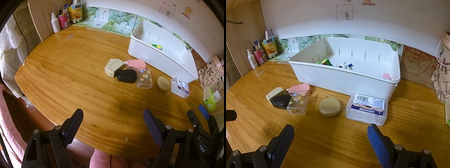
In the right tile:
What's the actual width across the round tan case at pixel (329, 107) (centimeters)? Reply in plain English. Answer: For the round tan case at pixel (329, 107), the width is 5.4 cm.
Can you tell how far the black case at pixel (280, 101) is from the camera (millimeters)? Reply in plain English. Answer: Seen from the camera, the black case at pixel (280, 101) lies at a depth of 273 mm.
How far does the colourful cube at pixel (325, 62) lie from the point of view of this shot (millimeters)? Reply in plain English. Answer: Along the camera's viewing axis, the colourful cube at pixel (325, 62) is 296 mm out.
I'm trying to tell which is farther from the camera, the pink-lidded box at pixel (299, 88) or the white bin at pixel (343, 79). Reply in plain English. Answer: Between the pink-lidded box at pixel (299, 88) and the white bin at pixel (343, 79), the one lying at greater depth is the pink-lidded box.
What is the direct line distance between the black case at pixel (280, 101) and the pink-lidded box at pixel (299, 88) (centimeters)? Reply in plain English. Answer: The 3D distance between the black case at pixel (280, 101) and the pink-lidded box at pixel (299, 88) comes to 7.0 cm.
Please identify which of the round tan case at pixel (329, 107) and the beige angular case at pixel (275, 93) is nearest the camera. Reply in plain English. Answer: For the round tan case at pixel (329, 107) versus the beige angular case at pixel (275, 93), closer to the camera is the round tan case.
